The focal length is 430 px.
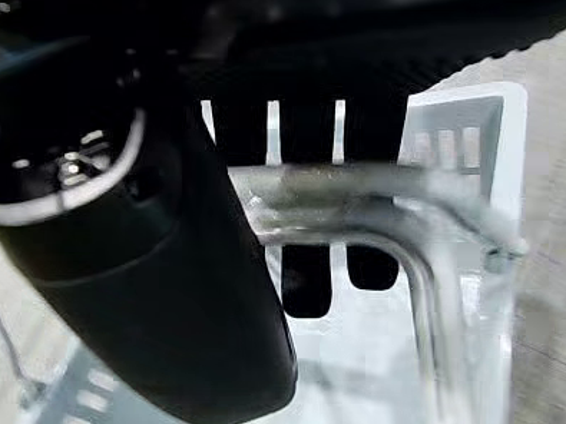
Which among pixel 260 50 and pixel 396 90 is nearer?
pixel 260 50

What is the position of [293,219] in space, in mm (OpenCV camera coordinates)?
(2, 2, 107)

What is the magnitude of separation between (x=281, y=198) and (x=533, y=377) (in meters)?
0.57

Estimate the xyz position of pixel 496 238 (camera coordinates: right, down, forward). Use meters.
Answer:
(0.068, 0.009, 0.140)

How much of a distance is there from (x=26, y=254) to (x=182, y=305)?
2.3 centimetres

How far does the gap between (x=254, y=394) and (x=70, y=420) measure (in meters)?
0.26

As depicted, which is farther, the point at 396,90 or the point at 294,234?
the point at 294,234

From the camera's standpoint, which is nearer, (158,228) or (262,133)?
(158,228)

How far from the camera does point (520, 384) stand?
0.54 metres

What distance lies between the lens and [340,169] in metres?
0.10

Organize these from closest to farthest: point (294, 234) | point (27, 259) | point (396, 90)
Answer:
point (27, 259) → point (396, 90) → point (294, 234)

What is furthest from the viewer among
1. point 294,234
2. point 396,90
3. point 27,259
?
point 294,234

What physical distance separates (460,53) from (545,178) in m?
0.66

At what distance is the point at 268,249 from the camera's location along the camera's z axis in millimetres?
122

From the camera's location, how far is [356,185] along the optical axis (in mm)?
103

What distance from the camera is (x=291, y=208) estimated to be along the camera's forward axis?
0.11m

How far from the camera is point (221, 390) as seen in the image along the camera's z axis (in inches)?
3.10

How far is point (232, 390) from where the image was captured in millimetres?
80

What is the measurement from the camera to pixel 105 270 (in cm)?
5.9

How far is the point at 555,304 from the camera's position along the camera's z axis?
56.1 cm

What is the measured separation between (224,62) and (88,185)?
0.03m

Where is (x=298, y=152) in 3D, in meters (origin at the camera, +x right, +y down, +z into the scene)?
(0.004, -0.015, 0.110)

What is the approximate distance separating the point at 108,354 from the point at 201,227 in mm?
29
